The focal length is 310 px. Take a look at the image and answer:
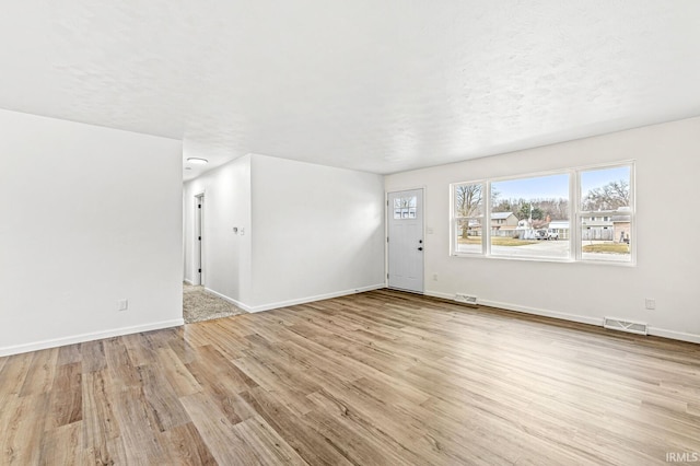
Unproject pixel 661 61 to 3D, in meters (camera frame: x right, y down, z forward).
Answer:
(2.32, -1.27, 2.32)

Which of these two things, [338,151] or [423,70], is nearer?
[423,70]

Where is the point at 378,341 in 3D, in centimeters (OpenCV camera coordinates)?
(34, 126, 361)

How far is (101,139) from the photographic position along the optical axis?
3.71 metres

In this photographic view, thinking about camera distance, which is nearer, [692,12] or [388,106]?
[692,12]

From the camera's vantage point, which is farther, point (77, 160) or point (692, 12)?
point (77, 160)

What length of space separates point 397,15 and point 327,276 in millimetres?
4635

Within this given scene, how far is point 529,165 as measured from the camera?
4.77m

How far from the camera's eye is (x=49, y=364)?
2.98 metres

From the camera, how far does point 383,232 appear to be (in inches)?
274

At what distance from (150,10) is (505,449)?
3.24 m

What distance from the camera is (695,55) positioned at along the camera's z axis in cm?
223

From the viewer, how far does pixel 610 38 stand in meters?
2.03

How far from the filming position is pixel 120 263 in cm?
383

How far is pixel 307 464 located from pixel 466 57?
110 inches

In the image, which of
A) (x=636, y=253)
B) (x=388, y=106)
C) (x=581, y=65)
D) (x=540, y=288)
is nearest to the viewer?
(x=581, y=65)

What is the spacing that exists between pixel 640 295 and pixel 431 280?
2983mm

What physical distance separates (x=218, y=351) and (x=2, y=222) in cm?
256

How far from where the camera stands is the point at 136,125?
3.63 metres

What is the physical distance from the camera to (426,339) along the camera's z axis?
12.0 ft

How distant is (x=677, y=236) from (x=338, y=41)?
171 inches

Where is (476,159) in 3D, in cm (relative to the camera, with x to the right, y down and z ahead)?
(217, -127, 536)

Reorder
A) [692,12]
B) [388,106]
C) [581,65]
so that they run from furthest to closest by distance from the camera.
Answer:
[388,106], [581,65], [692,12]
